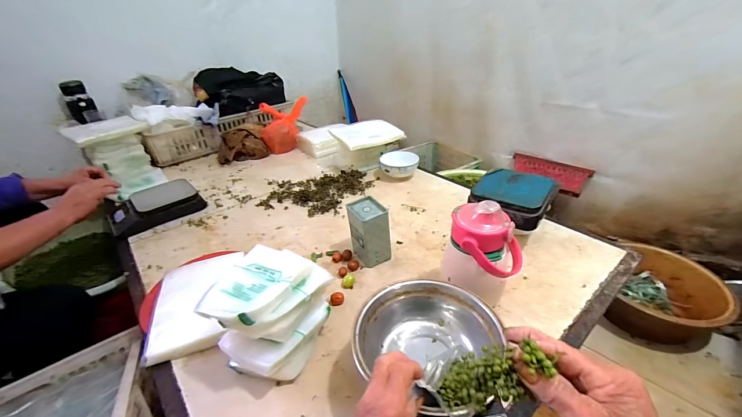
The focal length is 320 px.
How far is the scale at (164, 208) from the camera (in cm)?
88.9
